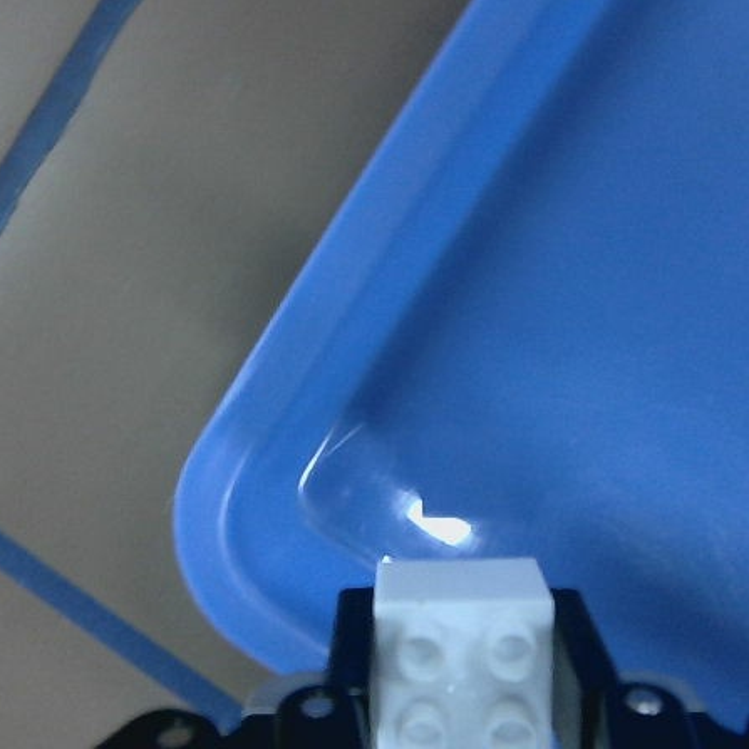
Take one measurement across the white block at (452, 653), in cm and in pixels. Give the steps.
Actual size ≈ 3.2 cm
Opposite edges: (372, 653), (553, 653)
Size in the image = 553 - 372 = 181 px
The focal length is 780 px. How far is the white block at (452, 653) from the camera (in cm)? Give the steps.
Distance = focal length * actual size / size in the image = 780 * 3.2 / 181 = 13.8 cm
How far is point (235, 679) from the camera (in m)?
0.228
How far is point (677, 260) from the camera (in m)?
0.202
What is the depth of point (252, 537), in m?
0.196
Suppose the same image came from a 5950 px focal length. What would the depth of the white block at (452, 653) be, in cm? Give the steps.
Distance = focal length * actual size / size in the image = 5950 * 3.2 / 181 = 105.2 cm
